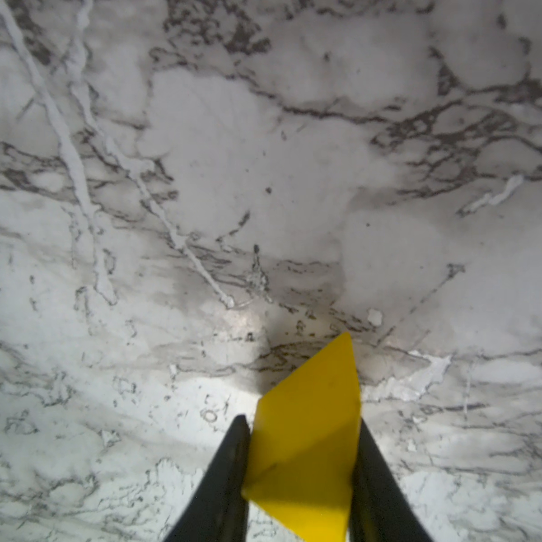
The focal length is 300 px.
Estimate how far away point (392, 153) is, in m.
0.075
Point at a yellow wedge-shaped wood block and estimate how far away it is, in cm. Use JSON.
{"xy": [308, 480], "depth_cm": 7.6}
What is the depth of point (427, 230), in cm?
8.1
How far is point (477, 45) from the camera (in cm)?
6.6
